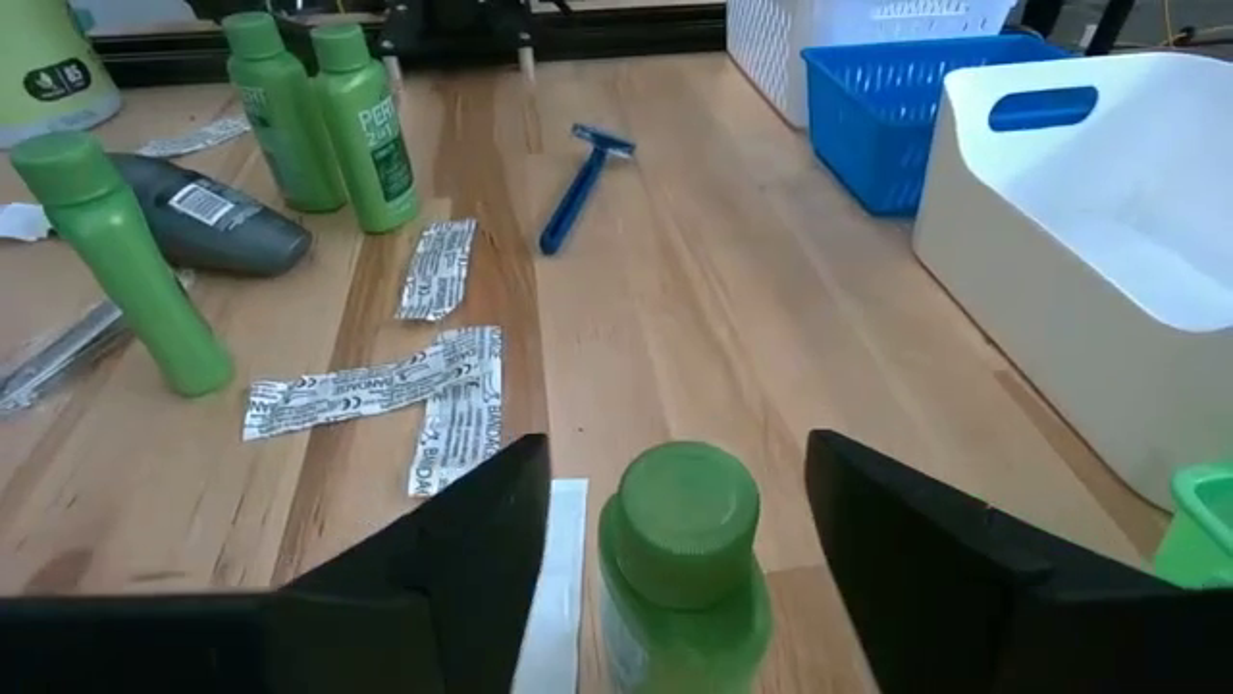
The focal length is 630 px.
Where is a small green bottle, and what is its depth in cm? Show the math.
Position in the image: (353, 83)
Edges: (332, 136), (398, 115)
Apparent size = √((398 - 332)² + (136 - 115)²) = 69 px
Actual size ≈ 3.3 cm
Distance = focal length · actual size / apparent size = 630 · 3.3 / 69 = 30.1 cm
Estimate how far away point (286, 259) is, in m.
0.303
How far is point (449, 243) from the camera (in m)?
0.319
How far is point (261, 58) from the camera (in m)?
0.298
